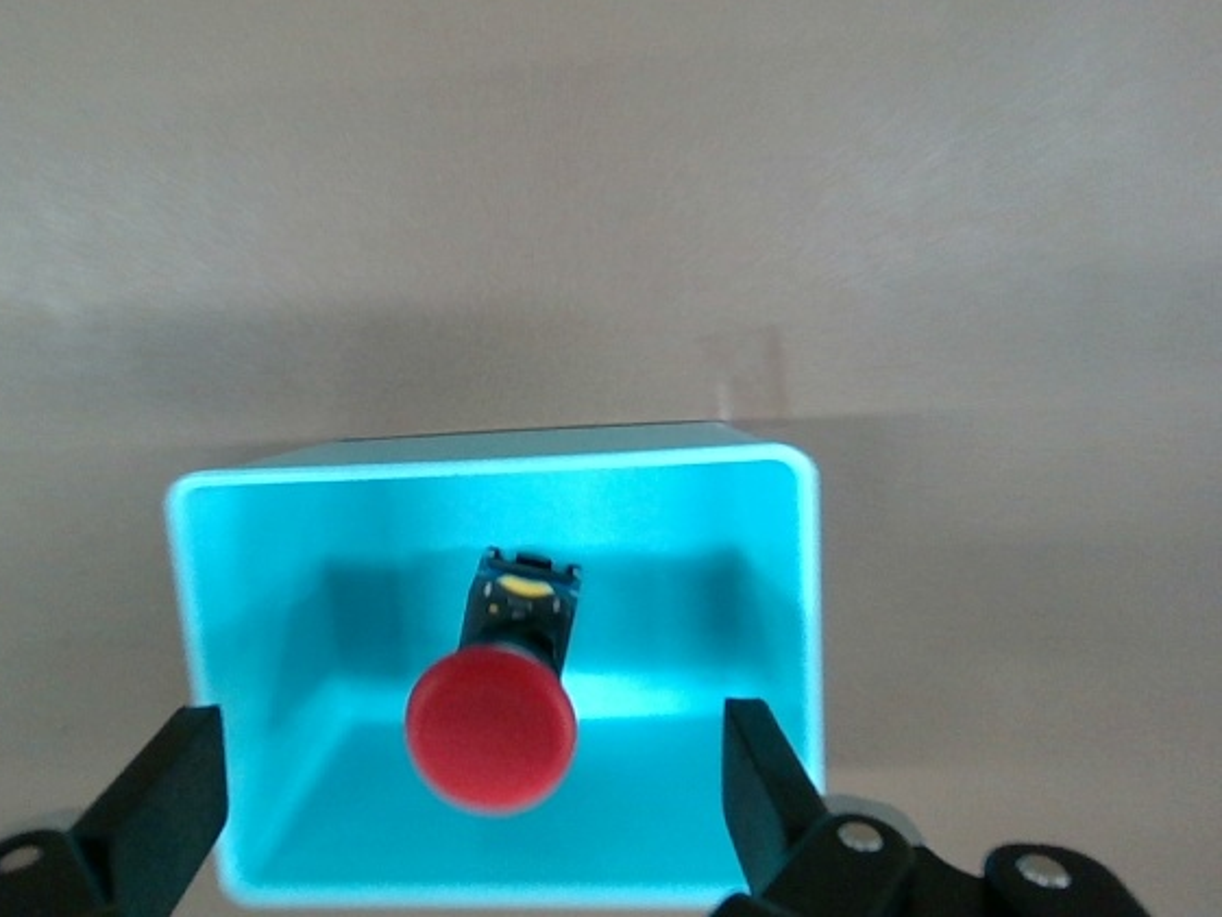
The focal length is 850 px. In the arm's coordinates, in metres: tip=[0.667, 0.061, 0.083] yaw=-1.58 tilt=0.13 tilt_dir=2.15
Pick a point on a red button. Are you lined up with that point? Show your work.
Red button: pixel (489, 722)
Spot straight below the gripper: (491, 682)
Error right in the image ≈ -0.001 m
Error up in the image ≈ -0.008 m
Image right, in the arm's axes = (cos(yaw), sin(yaw)) = (cos(-1.58), sin(-1.58)) = (-0.009, -1.000)
Image up, in the arm's axes = (-sin(yaw), cos(yaw)) = (1.000, -0.009)
Move = error right · image right + error up · image up = -0.001 · (-0.009, -1.000) + (-0.008) · (1.000, -0.009) = (-0.008, 0.001) m
Target = tip + move = (0.667, 0.061) + (-0.008, 0.001) = (0.659, 0.062) m
Length of the move = √((-0.008)² + 0.001²) = 0.008 m
Lined up (within 0.02 m)? 0.008 < 0.02, so yes
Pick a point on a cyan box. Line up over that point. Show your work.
Cyan box: pixel (330, 556)
Spot straight below the gripper: (491, 682)
Error right in the image ≈ -0.062 m
Error up in the image ≈ 0.001 m
Image right, in the arm's axes = (cos(yaw), sin(yaw)) = (cos(-1.58), sin(-1.58)) = (-0.009, -1.000)
Image up, in the arm's axes = (-sin(yaw), cos(yaw)) = (1.000, -0.009)
Move = error right · image right + error up · image up = -0.062 · (-0.009, -1.000) + 0.001 · (1.000, -0.009) = (0.002, 0.062) m
Target = tip + move = (0.667, 0.061) + (0.002, 0.062) = (0.669, 0.123) m
Length of the move = √(0.002² + 0.062²) = 0.062 m
Already lined up (within 0.02 m)? 0.062 ≥ 0.02, so no
